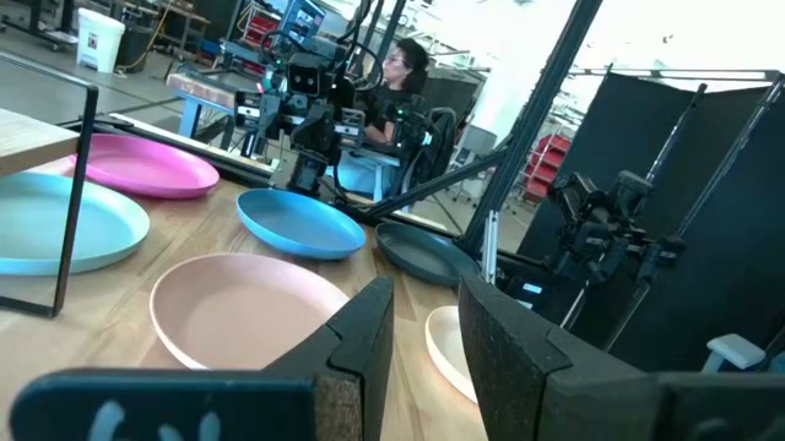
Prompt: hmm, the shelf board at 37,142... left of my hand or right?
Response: left

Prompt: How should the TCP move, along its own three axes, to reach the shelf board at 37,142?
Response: left 21.5cm / up 2.2cm / forward 13.0cm

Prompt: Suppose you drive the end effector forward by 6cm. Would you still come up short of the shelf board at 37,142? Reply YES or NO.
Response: YES

